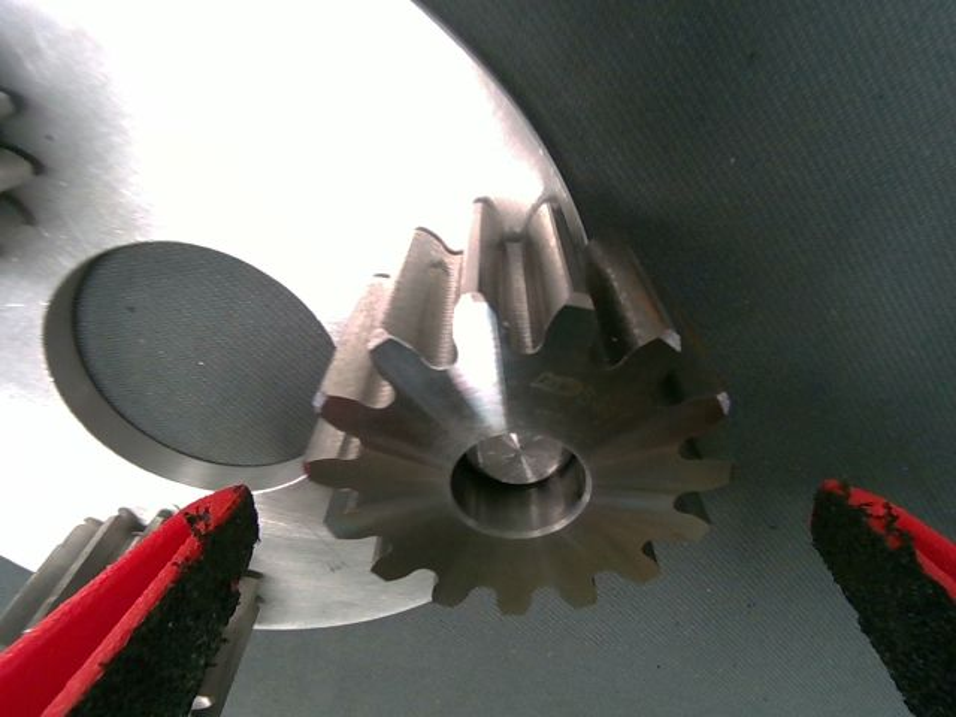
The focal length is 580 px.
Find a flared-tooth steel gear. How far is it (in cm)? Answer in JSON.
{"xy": [502, 432], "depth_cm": 6.6}
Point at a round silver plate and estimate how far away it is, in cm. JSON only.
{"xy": [287, 138], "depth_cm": 7.7}
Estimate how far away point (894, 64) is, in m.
0.08
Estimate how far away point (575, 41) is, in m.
0.08
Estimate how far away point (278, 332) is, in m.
0.10
